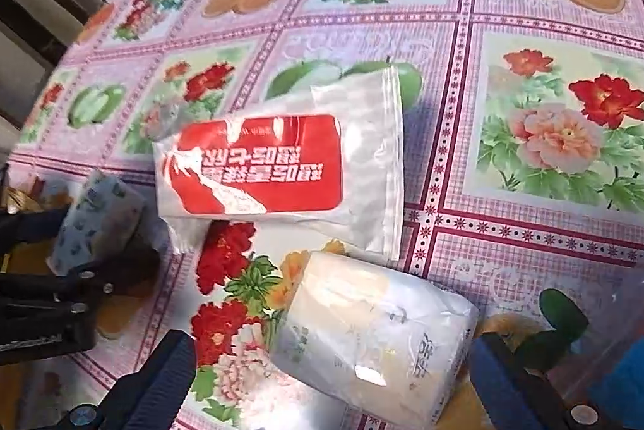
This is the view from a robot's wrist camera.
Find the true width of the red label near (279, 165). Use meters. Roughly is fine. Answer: I'd say 0.04 meters.
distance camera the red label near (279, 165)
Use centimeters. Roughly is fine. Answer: About 16 centimeters from the camera.
